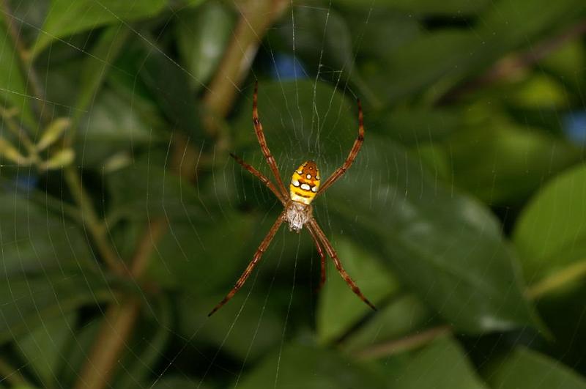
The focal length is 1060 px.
depth from camera for the blurred leaf near (398, 210)
approx. 23.9 centimeters
